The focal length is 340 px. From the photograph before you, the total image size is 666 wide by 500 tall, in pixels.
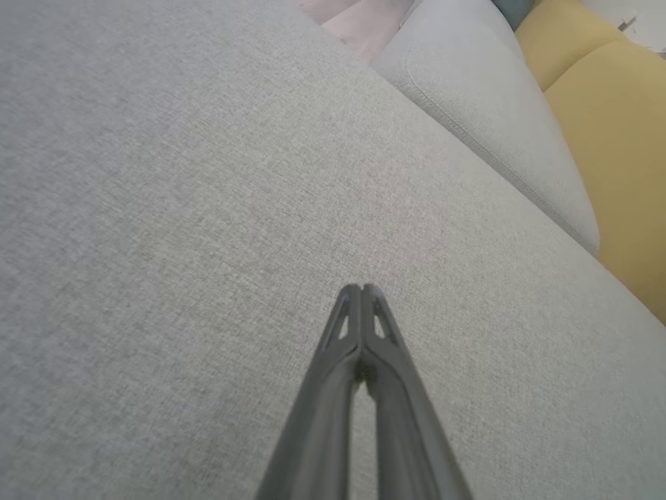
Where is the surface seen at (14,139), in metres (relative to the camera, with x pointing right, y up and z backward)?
(-0.123, 0.043, -0.137)

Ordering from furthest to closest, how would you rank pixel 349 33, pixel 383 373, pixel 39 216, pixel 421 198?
pixel 349 33 → pixel 421 198 → pixel 39 216 → pixel 383 373

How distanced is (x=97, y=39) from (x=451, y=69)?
0.570 m

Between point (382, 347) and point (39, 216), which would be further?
point (39, 216)

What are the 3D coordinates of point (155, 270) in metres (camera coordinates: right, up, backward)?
(-0.068, -0.008, -0.135)

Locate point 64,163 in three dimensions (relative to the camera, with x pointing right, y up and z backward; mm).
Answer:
(-106, 34, -141)

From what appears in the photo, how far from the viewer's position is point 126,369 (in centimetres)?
11.6

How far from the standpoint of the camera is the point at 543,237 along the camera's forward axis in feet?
1.098

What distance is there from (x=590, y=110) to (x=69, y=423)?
1.364m

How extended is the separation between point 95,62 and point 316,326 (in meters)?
0.171

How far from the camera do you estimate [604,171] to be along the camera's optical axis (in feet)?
2.654

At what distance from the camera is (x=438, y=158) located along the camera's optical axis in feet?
1.005

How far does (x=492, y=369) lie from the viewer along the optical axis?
191mm

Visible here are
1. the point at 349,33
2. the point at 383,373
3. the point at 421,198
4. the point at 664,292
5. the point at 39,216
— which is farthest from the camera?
the point at 349,33

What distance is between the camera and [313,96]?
0.255 metres

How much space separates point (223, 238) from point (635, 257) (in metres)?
0.795

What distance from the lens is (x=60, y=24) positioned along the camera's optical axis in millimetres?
183

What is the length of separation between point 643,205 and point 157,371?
0.909m

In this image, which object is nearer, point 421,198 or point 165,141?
point 165,141

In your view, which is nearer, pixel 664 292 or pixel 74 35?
pixel 74 35

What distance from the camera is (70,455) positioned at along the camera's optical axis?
0.100 meters

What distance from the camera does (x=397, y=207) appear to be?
0.744 ft

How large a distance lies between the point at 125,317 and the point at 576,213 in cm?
73.2
